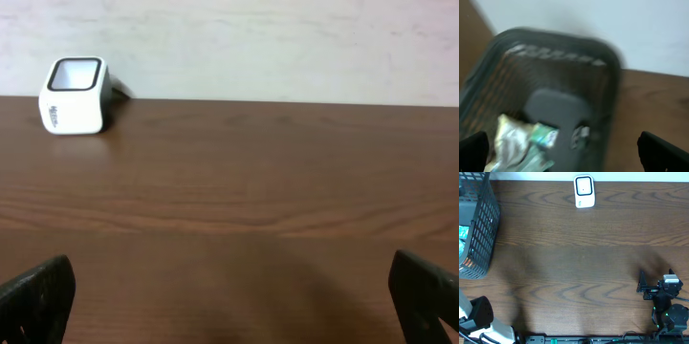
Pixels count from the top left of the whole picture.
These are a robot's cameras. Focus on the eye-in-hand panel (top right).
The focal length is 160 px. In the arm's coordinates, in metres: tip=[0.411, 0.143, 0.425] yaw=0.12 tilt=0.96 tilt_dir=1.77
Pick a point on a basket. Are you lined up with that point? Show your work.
Basket: pixel (608, 52)
Where the gripper would land if lowered straight down: (575, 165)
Gap right in the image ~ 0.079 m
Gap up in the image ~ 0.196 m
Image right, in the arm's axes = (cos(yaw), sin(yaw)) = (cos(0.12), sin(0.12)) = (0.993, 0.120)
Image up, in the arm's axes = (-sin(yaw), cos(yaw)) = (-0.120, 0.993)
Move = gap right * image right + gap up * image up = 0.079 * (0.993, 0.120) + 0.196 * (-0.120, 0.993) = (0.055, 0.204) m
Goal = tip + move = (0.411, 0.143) + (0.055, 0.204) = (0.466, 0.347) m
Distance to move = sqrt(0.055**2 + 0.204**2) = 0.211 m
Lined up (within 0.02 m)? 0.211 >= 0.02, so no
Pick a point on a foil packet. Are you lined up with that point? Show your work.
Foil packet: pixel (510, 138)
Where the gripper would land if lowered straight down: (575, 165)
Gap right in the image ~ -0.162 m
Gap up in the image ~ 0.058 m
Image right, in the arm's axes = (cos(yaw), sin(yaw)) = (cos(0.12), sin(0.12)) = (0.993, 0.120)
Image up, in the arm's axes = (-sin(yaw), cos(yaw)) = (-0.120, 0.993)
Move = gap right * image right + gap up * image up = -0.162 * (0.993, 0.120) + 0.058 * (-0.120, 0.993) = (-0.168, 0.038) m
Goal = tip + move = (0.411, 0.143) + (-0.168, 0.038) = (0.243, 0.181) m
Distance to move = sqrt((-0.168)**2 + 0.038**2) = 0.172 m
Lined up (within 0.02 m)? 0.172 >= 0.02, so no
